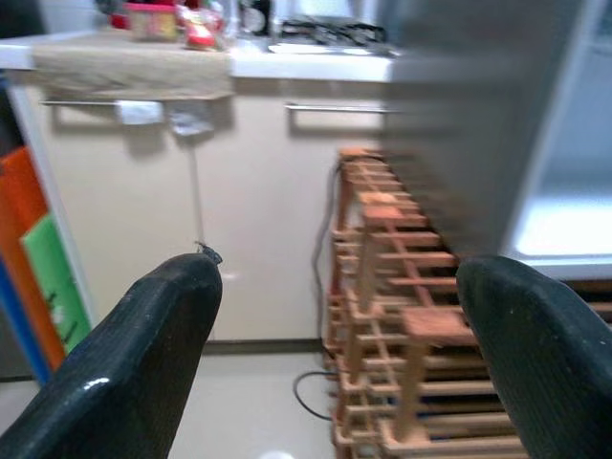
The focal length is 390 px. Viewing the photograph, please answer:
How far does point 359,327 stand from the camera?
25.62 inches

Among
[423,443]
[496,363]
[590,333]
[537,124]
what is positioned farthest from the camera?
[423,443]

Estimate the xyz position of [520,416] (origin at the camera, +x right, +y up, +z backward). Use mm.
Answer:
(42, -37, -76)

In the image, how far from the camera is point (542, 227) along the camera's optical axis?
17.45 inches

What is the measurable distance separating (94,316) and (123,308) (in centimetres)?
101.4

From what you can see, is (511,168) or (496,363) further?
(511,168)

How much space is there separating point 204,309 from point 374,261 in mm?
499

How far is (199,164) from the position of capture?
76.0cm

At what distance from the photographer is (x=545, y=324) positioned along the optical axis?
0.222 feet

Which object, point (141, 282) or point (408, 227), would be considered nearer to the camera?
point (141, 282)

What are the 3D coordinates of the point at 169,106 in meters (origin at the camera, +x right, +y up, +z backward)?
(-0.249, 0.218, -0.683)

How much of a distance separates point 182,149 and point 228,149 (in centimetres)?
8.8

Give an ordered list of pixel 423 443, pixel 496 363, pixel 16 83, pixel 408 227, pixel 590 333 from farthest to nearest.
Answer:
1. pixel 16 83
2. pixel 408 227
3. pixel 423 443
4. pixel 496 363
5. pixel 590 333

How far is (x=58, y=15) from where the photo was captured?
3.315ft

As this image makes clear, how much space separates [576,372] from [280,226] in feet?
2.607

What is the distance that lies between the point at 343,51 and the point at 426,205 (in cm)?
37.2

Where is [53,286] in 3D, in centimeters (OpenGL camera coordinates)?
(-56.0, -12.6, -83.2)

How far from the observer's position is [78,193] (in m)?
0.771

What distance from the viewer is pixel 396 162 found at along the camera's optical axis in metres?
0.671

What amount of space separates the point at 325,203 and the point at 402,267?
39.0 centimetres

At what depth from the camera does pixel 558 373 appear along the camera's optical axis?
0.064 metres

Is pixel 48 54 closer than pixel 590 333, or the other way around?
pixel 590 333

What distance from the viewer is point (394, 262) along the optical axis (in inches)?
17.95
